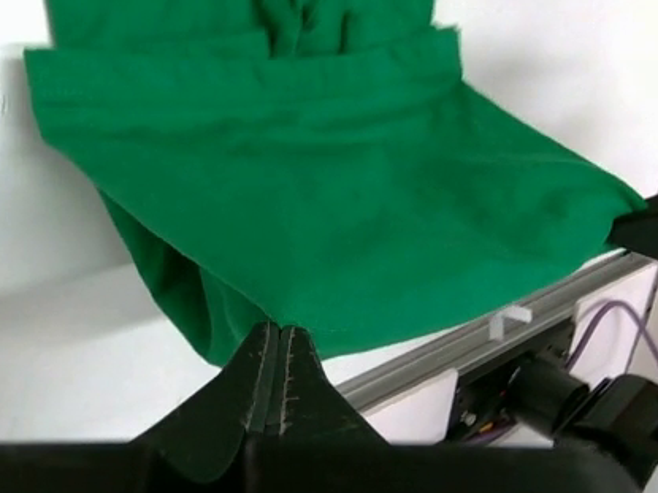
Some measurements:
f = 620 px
Query: How far does the spot at pixel [444, 51] lie from the point of view of this shot?
Result: 36.1 cm
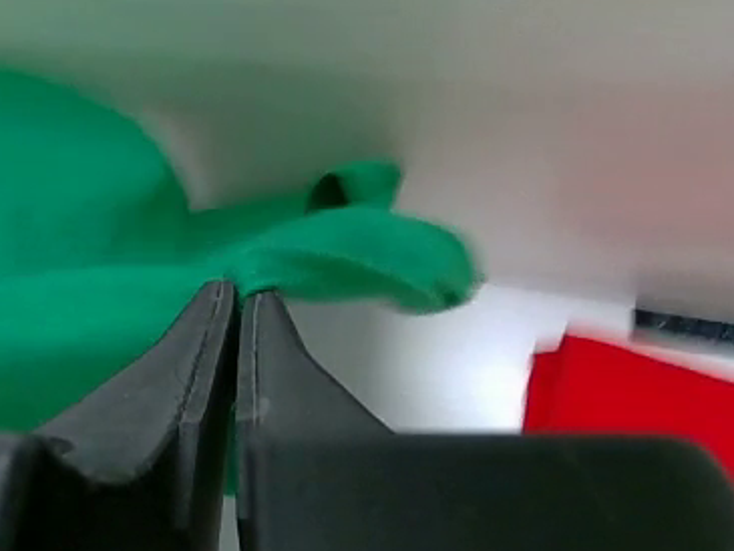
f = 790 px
Query: How far does the spot at pixel [706, 151] lie from the point of view of this shot?
Result: 55.7 cm
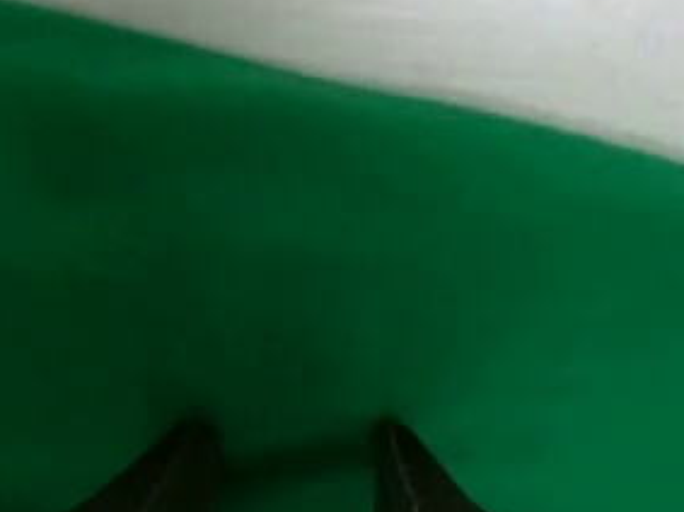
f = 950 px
Query: How far does the green cloth near [296, 211] lie from the point of view of this shot?
Result: 13.2 cm
